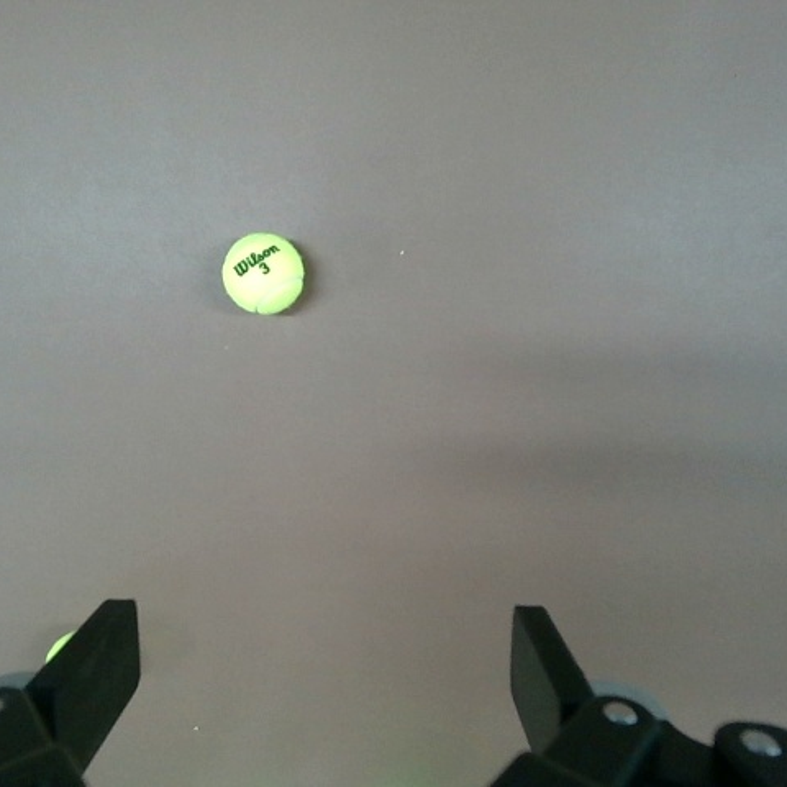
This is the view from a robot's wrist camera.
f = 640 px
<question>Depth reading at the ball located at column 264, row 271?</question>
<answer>approx. 525 millimeters</answer>
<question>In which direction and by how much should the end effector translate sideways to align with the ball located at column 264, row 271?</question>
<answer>74 millimeters to the left</answer>
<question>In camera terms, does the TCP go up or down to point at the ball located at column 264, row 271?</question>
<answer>up</answer>
